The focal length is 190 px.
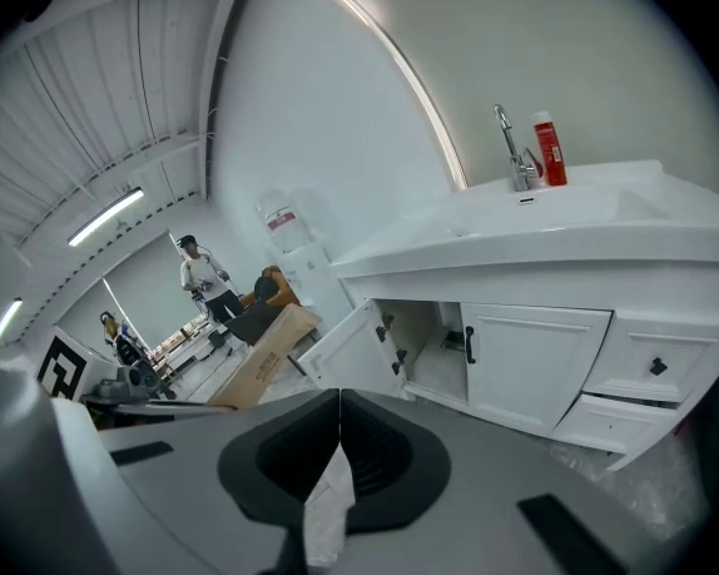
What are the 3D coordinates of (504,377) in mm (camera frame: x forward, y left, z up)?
(388, -365, -220)

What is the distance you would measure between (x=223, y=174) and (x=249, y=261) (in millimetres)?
1499

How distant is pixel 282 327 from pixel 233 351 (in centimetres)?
290.3

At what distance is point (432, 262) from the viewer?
33.9 cm

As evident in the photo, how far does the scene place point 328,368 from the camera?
0.487 m

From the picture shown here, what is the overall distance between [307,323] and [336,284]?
125.6 cm

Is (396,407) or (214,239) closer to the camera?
(396,407)

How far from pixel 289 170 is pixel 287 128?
0.957ft

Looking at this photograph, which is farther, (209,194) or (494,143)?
(209,194)

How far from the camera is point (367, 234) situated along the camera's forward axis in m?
1.070

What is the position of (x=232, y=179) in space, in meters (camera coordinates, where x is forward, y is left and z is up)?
(1.822, 1.502, 1.318)

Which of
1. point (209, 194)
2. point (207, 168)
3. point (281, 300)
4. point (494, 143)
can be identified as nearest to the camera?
point (494, 143)

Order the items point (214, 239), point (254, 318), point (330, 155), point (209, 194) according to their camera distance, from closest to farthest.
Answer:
point (330, 155) → point (254, 318) → point (209, 194) → point (214, 239)

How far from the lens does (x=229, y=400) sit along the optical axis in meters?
0.135

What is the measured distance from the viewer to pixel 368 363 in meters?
0.587

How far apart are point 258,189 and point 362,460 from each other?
2046mm

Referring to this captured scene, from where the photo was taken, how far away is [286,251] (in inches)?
52.08

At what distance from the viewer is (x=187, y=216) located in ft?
8.779

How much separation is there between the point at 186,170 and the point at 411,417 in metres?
3.950

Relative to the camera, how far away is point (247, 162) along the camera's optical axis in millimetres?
1443

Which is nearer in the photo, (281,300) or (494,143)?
(494,143)

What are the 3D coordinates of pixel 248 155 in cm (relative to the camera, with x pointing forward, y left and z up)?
(137.5, 99.3, 122.4)

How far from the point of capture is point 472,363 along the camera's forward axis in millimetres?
437
